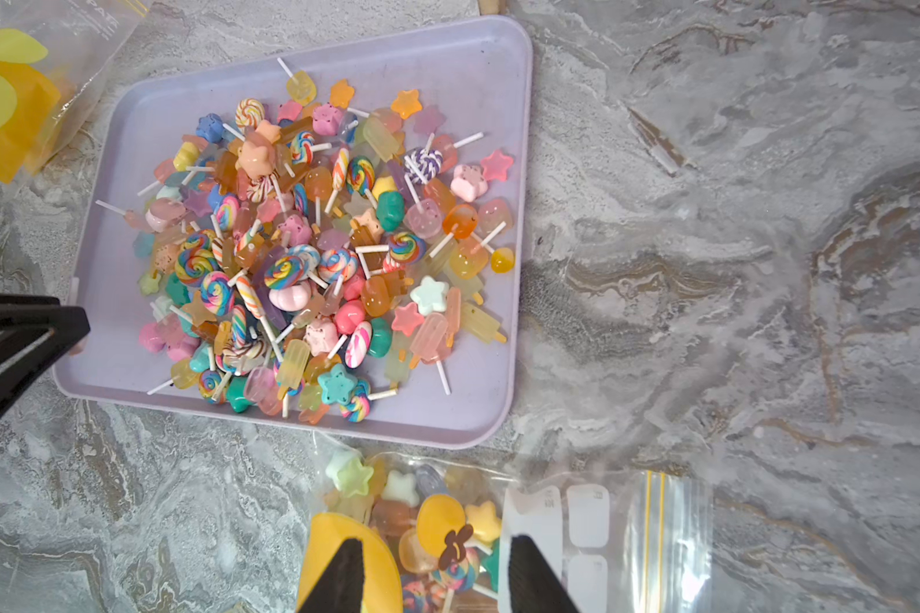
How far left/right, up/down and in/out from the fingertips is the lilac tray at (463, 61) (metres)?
Travel 0.020 m right, 0.128 m up and 0.267 m forward.
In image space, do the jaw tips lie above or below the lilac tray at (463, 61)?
In the shot, the jaw tips are below the lilac tray at (463, 61).
